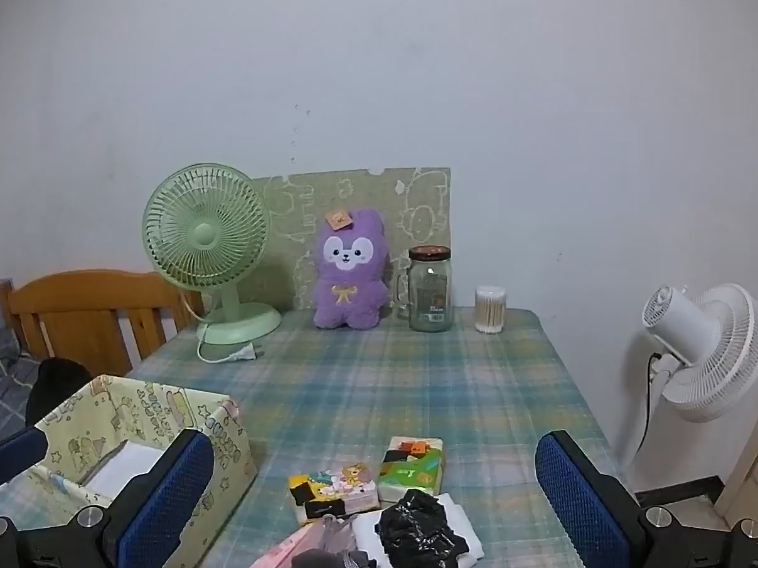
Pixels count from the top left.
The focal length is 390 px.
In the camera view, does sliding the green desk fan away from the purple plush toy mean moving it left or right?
Left
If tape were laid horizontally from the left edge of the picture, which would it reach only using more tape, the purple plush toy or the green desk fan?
The purple plush toy
